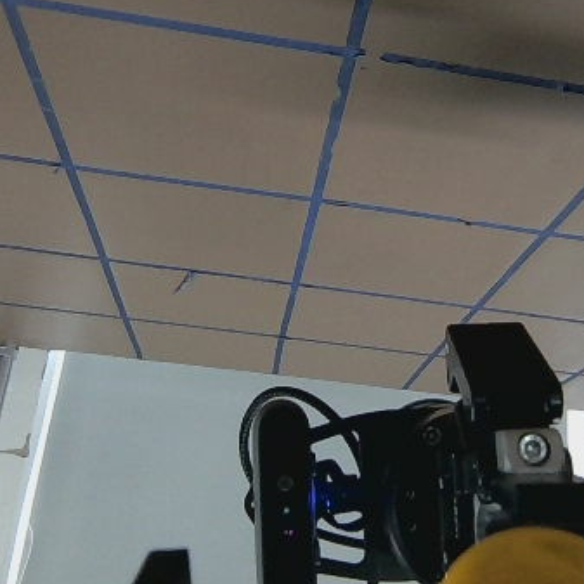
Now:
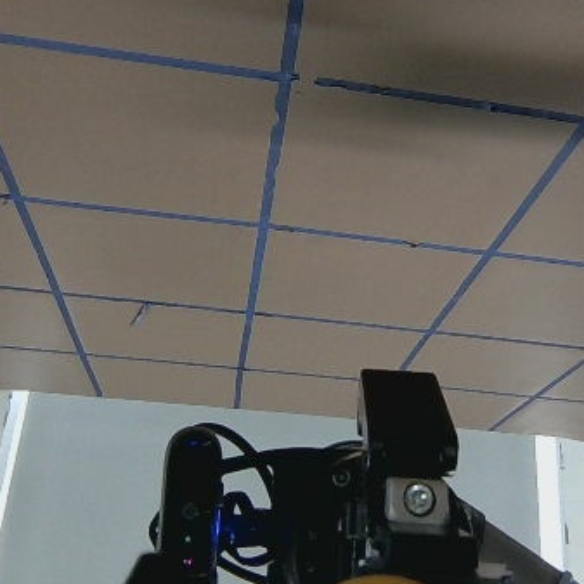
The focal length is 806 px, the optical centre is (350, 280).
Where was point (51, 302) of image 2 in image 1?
[97, 268]
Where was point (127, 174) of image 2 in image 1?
[181, 145]
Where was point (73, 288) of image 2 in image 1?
[119, 255]
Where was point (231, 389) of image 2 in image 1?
[270, 355]
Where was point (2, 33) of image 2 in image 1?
[62, 2]
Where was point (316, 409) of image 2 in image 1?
[354, 378]
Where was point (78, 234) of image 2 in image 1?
[128, 203]
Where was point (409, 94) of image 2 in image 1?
[478, 72]
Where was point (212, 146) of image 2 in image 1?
[269, 120]
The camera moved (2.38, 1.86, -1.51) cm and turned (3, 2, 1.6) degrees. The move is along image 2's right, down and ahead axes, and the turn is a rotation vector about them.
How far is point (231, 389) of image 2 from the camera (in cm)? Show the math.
Same point in image 1: (270, 355)
Lens distortion: small
Corrected for the turn = (270, 355) rotated by (-3, -2, -1.6) degrees = (244, 401)
Disparity in x = 244 − 231 = 13 px
Pixels from centre = 244 − 350 = -106 px
Depth = (focal length × move right − pixels from centre × move ahead) ÷ disparity = (806 × 2.38 − (-106) × (-1.51)) ÷ 13 = (1918.28 − 160.06) ÷ 13 = 1758.22 ÷ 13 = 135.2 cm
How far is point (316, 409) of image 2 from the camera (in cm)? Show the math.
Same point in image 1: (354, 378)
Lens distortion: small
Corrected for the turn = (354, 378) rotated by (-3, -2, -1.6) degrees = (329, 421)
Disparity in x = 329 − 316 = 13 px
Pixels from centre = 329 − 350 = -21 px
Depth = (focal length × move right − pixels from centre × move ahead) ÷ disparity = (806 × 2.38 − (-21) × (-1.51)) ÷ 13 = (1918.28 − 31.71) ÷ 13 = 1886.57 ÷ 13 = 145.1 cm
